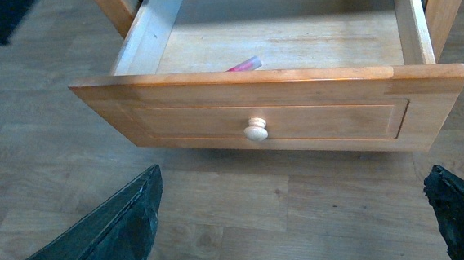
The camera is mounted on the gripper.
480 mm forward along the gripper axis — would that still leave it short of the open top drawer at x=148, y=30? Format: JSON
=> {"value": false}
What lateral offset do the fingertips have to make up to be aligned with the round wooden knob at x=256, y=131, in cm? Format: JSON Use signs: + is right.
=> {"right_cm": -1.5}
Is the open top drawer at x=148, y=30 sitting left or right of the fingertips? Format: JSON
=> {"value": "left"}
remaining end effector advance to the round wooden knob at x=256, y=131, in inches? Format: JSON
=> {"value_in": 8.0}
